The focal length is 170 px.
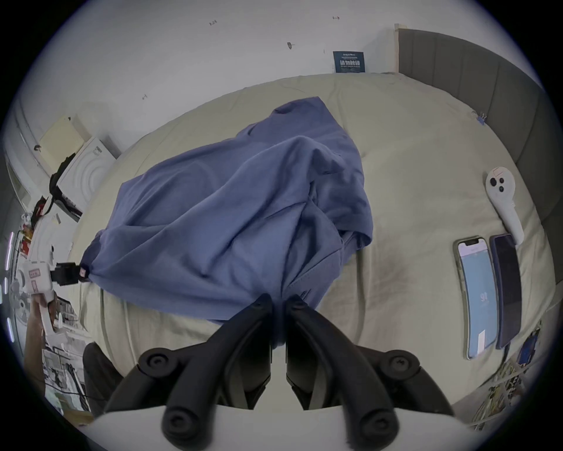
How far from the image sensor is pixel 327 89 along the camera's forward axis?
39.3 cm

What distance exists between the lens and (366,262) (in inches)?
5.98

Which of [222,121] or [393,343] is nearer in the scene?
[393,343]

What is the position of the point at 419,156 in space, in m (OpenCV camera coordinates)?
(0.224, -0.113, 0.194)

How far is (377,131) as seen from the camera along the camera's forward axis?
0.783 ft

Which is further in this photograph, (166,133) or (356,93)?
(166,133)

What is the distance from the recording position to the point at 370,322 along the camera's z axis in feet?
0.41

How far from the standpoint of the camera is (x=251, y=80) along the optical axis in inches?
28.16

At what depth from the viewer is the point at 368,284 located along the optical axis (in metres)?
0.14

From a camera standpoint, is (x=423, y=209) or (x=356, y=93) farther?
(x=356, y=93)

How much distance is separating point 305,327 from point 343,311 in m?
0.09

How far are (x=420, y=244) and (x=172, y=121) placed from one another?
105.8 cm

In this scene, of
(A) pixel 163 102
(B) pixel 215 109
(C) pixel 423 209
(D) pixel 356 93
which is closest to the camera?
(C) pixel 423 209

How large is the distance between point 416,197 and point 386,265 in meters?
0.11

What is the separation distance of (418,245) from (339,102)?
0.37 meters

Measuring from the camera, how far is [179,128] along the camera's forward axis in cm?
50.6

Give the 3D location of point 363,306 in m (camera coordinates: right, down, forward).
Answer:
(0.077, 0.076, 0.133)

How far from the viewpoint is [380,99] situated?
1.003 ft

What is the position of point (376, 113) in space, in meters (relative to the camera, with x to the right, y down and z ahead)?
(0.207, -0.243, 0.270)

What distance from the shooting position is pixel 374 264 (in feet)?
0.49

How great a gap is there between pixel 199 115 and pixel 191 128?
0.14m

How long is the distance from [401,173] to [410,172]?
1.6 cm

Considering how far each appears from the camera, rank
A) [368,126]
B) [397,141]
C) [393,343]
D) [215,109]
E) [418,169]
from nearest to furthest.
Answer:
[393,343], [418,169], [397,141], [368,126], [215,109]
